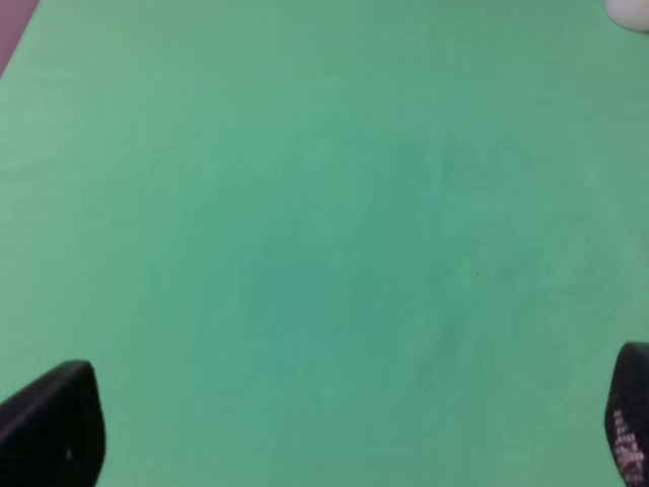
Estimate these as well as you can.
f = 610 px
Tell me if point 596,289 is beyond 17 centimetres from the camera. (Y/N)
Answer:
Y
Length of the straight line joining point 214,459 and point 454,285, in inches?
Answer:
6.9 inches
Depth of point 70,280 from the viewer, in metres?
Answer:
0.373 metres
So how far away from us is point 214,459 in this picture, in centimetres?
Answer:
32.9 centimetres
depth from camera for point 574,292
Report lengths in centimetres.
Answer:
39.3 centimetres
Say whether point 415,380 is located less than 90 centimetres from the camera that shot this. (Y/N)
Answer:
Y
